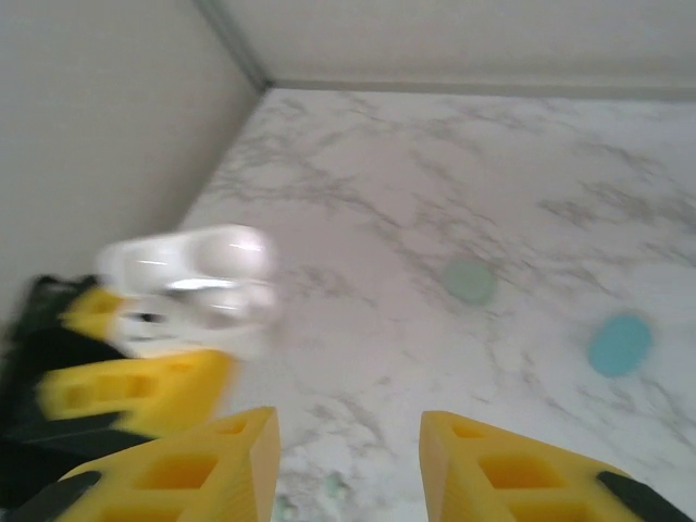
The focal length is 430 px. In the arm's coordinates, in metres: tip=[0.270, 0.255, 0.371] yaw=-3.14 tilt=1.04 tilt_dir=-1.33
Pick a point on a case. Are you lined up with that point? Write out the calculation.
Case: at (190, 283)
Spot straight below the gripper: (505, 498)
Error right in the picture ≈ -0.067 m
Error up in the picture ≈ 0.056 m
Picture right, in the arm's axes = (cos(yaw), sin(yaw)) = (cos(-3.14), sin(-3.14)) = (-1.000, -0.002)
Picture up, in the arm's axes = (-sin(yaw), cos(yaw)) = (0.002, -1.000)
Move = error right × picture right + error up × picture up = -0.067 × (-1.000, -0.002) + 0.056 × (0.002, -1.000) = (0.067, -0.056) m
New position = tip + move = (0.270, 0.255) + (0.067, -0.056) = (0.337, 0.199) m
Length of the move = √(0.067² + (-0.056)²) = 0.087 m
Lined up (within 0.02 m)? 0.087 ≥ 0.02, so no
